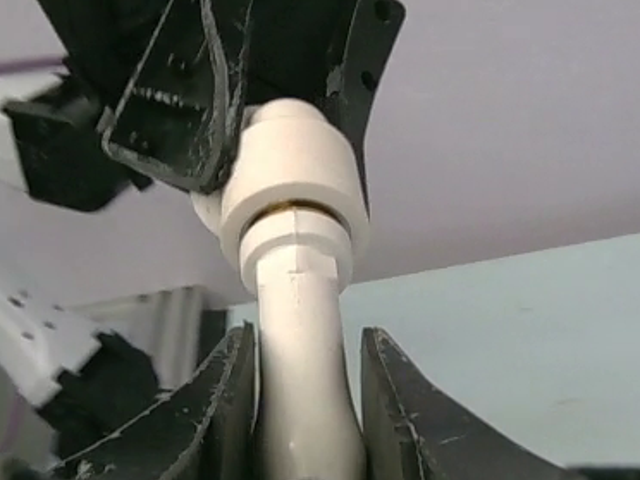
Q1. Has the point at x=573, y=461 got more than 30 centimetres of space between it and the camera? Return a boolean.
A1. True

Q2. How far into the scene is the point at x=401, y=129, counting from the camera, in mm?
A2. 776 millimetres

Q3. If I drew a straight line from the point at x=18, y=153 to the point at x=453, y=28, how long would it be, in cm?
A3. 50.2 centimetres

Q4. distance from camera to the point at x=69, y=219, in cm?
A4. 79.9 centimetres

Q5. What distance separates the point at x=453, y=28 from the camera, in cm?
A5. 72.4 centimetres

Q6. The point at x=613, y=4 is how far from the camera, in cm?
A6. 72.7 centimetres

